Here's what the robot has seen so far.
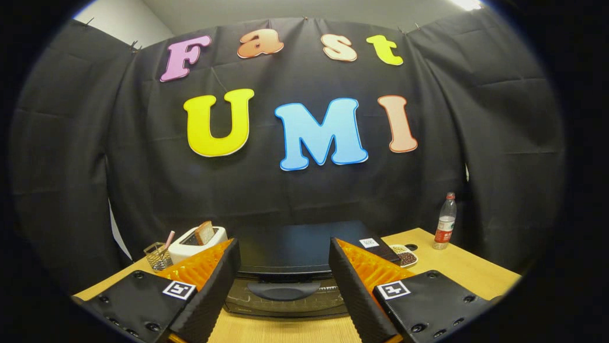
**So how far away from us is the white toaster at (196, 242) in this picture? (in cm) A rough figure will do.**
Roughly 44 cm from the viewpoint.

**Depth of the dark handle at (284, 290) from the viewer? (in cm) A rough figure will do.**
Roughly 22 cm from the viewpoint.

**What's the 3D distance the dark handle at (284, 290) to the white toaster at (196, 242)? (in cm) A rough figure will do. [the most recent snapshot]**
They're about 36 cm apart.

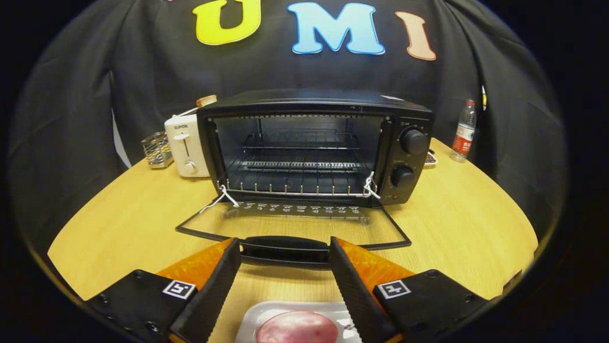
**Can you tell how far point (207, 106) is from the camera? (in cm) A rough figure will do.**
Estimated at 22 cm.

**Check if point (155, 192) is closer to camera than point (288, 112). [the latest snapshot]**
No

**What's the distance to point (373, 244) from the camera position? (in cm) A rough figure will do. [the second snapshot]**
The camera is 23 cm from point (373, 244).

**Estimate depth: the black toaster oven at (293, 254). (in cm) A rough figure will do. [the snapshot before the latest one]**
About 32 cm.

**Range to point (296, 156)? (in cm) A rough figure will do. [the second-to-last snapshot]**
70 cm or so.

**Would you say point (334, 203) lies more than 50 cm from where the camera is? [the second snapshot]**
No

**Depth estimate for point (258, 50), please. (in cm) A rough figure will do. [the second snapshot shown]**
Looks like 52 cm.

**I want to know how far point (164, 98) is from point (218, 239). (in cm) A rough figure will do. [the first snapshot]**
Roughly 74 cm in a straight line.

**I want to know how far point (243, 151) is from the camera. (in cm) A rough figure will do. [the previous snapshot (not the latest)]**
The camera is 68 cm from point (243, 151).

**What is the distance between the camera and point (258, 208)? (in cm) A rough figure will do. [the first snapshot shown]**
Roughly 68 cm from the viewpoint.

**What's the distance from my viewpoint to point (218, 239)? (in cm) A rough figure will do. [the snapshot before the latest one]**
Around 47 cm.

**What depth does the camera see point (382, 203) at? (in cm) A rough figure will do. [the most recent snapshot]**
Somewhere near 28 cm.

